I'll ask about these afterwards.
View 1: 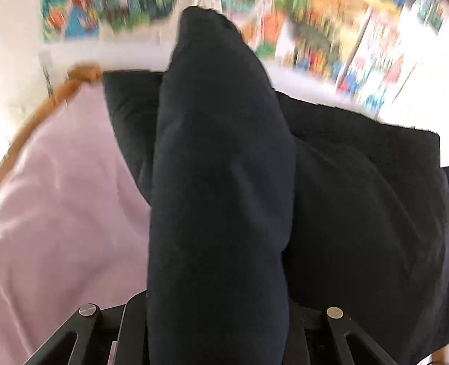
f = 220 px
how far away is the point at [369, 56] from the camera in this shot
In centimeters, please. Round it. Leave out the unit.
53
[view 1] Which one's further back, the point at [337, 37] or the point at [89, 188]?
point at [337, 37]
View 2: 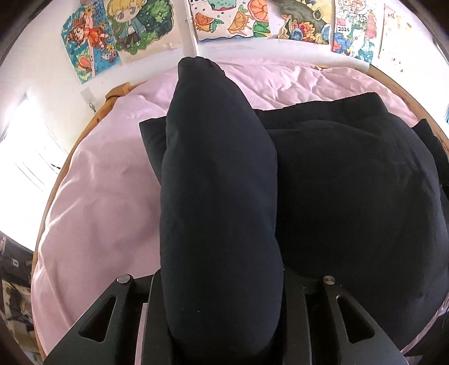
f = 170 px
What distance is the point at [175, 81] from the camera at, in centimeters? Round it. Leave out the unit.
36
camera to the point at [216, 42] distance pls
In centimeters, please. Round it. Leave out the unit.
43
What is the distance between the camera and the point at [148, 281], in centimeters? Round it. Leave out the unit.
7
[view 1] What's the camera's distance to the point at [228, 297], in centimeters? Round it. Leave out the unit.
5
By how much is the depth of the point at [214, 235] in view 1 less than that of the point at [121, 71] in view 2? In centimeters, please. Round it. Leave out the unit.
39
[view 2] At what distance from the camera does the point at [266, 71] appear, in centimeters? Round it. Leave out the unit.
38
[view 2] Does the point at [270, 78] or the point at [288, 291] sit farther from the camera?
point at [270, 78]
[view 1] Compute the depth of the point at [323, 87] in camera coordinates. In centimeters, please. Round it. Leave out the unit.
65
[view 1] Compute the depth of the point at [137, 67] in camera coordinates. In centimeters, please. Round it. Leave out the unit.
57
